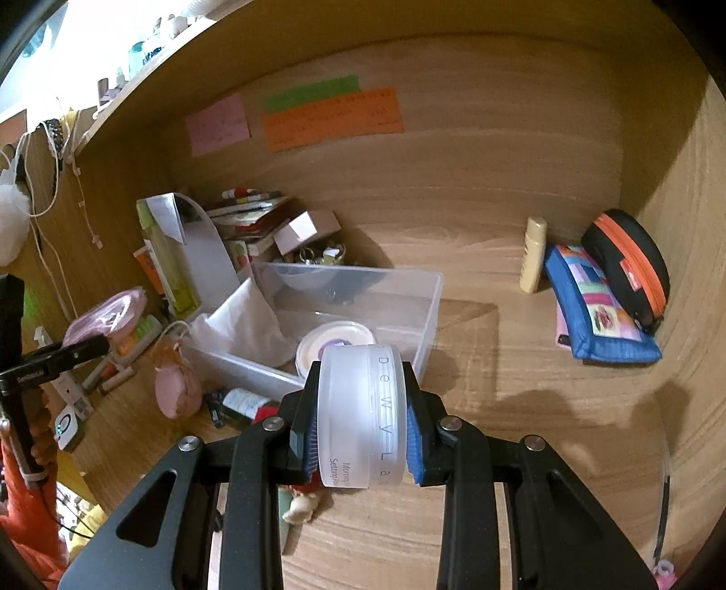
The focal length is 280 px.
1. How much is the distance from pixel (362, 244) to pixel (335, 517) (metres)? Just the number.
0.370
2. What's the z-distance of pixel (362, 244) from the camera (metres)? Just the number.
0.435
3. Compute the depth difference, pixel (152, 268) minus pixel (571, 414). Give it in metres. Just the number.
0.236
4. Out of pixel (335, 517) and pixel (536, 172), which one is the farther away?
pixel (536, 172)
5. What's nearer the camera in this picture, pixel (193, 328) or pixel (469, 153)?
pixel (193, 328)
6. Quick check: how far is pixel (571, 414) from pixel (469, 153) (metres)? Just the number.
0.321
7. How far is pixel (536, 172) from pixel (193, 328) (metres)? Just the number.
0.449
